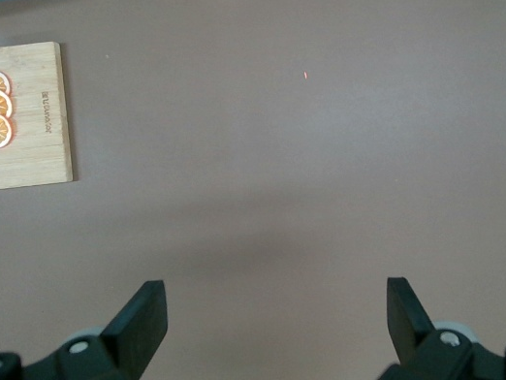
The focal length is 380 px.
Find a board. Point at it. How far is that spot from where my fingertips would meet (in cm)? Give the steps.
Where the fingertips would meet: pixel (277, 285), depth ≈ 16.4 cm
Board: pixel (35, 157), depth ≈ 62.0 cm
Ahead = object depth - fingertip depth = 62.0 - 16.4 = 45.6 cm
Right of the fingertips ≈ -43.4 cm
Down from the fingertips ≈ -4.5 cm
Total distance = √(ahead² + right² + down²) = √(45.6² + (-43.4)² + (-4.5)²) = 63.1 cm
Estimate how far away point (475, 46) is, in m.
0.622
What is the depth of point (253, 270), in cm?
62.8
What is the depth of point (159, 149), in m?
0.635
